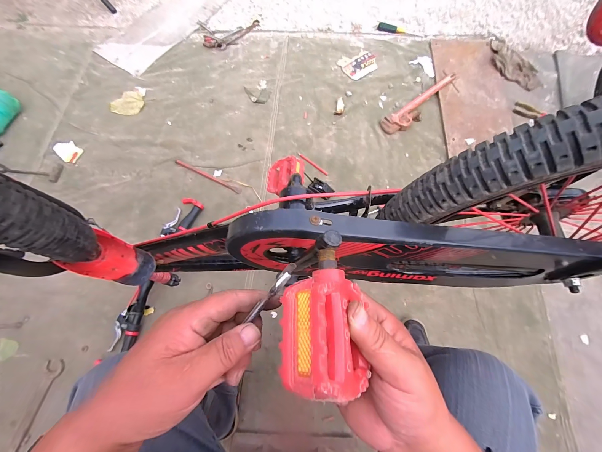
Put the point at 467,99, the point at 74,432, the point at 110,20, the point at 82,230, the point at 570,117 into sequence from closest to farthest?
the point at 74,432
the point at 570,117
the point at 82,230
the point at 467,99
the point at 110,20

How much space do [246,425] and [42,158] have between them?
1.150m

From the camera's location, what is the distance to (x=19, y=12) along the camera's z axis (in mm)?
1159

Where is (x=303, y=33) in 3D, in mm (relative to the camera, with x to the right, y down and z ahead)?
(12, -877, 1170)

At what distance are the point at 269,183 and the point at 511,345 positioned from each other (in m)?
0.814

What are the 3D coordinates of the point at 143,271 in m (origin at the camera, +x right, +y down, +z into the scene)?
(-0.251, 0.073, 0.407)

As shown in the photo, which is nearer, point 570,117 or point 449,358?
point 570,117

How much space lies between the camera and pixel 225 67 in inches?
43.08

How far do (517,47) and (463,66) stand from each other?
0.982 ft

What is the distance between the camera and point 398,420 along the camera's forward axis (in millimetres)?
173

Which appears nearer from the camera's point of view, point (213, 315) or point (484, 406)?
point (213, 315)

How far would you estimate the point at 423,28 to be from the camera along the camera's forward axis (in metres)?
1.174

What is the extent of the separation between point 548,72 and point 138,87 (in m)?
1.702

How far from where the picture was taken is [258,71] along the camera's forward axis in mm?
1082

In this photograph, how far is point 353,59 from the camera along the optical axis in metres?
1.100

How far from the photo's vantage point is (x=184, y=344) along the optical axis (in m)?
0.185

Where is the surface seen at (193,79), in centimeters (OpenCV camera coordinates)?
(-45.4, -61.6, 107.9)

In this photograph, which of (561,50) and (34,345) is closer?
(34,345)

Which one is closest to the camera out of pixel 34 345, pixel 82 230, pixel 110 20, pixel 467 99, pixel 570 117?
pixel 570 117

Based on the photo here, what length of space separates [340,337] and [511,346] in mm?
844

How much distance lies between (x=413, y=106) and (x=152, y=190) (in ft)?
3.415

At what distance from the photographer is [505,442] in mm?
269

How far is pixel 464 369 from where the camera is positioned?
318 mm
